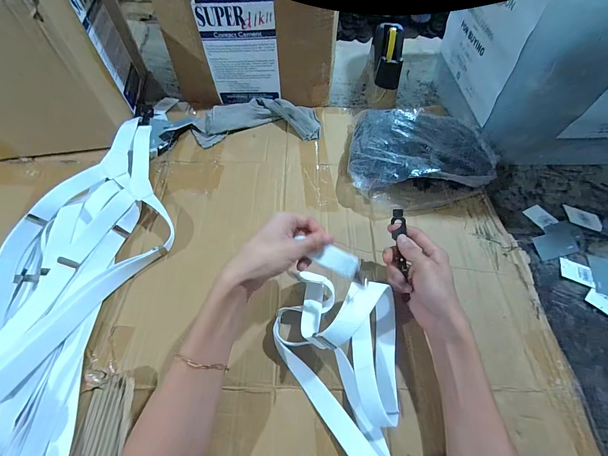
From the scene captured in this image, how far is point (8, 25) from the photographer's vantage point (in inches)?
15.66

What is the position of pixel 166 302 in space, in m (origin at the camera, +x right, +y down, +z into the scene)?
(-0.197, 0.107, 0.411)

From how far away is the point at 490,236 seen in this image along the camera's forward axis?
46.3 centimetres

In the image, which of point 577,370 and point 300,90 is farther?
point 300,90

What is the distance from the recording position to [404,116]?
1.695ft

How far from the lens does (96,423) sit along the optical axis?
1.094 feet

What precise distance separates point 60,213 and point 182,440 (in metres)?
0.36

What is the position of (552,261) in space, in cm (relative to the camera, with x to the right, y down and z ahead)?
(40.6, 5.5, 46.7)

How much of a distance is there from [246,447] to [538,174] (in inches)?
26.83

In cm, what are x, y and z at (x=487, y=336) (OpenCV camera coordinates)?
(25.0, 14.9, 39.0)

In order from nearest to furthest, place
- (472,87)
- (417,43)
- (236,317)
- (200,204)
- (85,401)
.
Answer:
1. (236,317)
2. (85,401)
3. (200,204)
4. (472,87)
5. (417,43)

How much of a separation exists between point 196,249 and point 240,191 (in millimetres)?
126

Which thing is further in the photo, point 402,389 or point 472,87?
point 472,87

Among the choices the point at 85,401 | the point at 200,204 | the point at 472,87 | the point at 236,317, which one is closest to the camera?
the point at 236,317

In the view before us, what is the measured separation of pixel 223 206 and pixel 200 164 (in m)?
0.11

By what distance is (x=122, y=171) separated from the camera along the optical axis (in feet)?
1.59

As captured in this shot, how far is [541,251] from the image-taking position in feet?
1.54

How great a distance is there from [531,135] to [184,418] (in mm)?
669

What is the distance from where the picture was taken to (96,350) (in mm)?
371

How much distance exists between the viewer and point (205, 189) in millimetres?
508

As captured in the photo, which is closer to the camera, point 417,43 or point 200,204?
point 200,204

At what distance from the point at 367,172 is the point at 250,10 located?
0.35 m

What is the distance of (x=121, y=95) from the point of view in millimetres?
578
